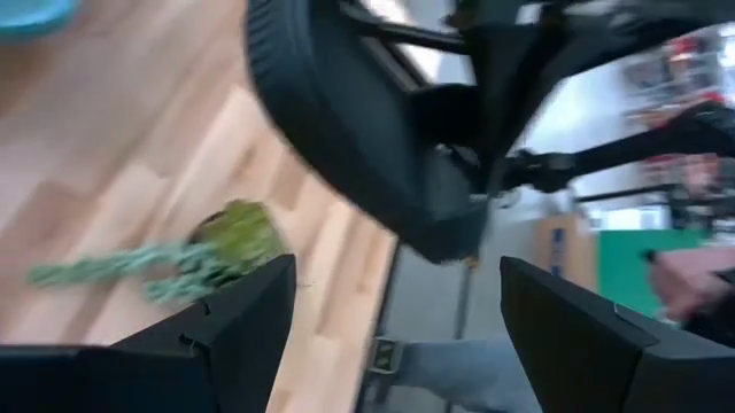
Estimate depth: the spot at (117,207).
Estimated at 13.2 inches.
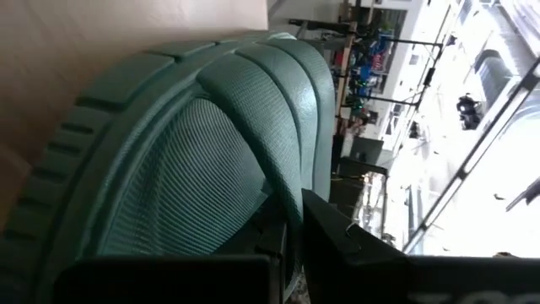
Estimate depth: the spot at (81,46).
Estimated at 3.2 inches.
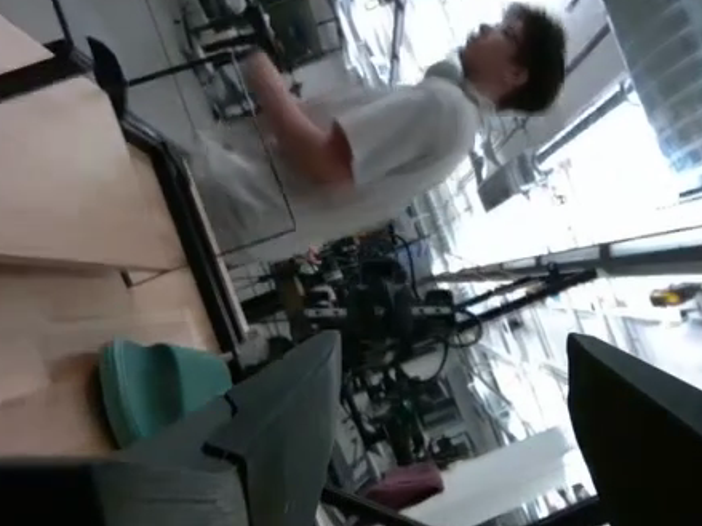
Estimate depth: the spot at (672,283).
Estimated at 130.2 inches.
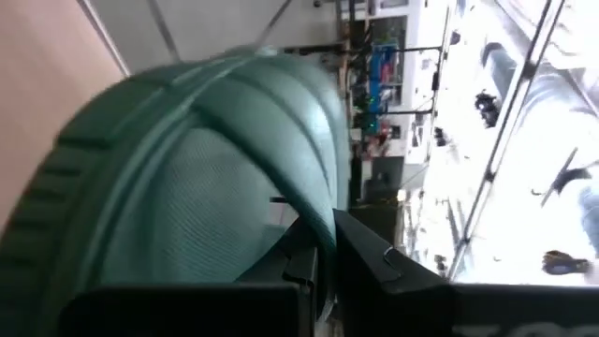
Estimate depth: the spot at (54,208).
Estimated at 2.9 inches.
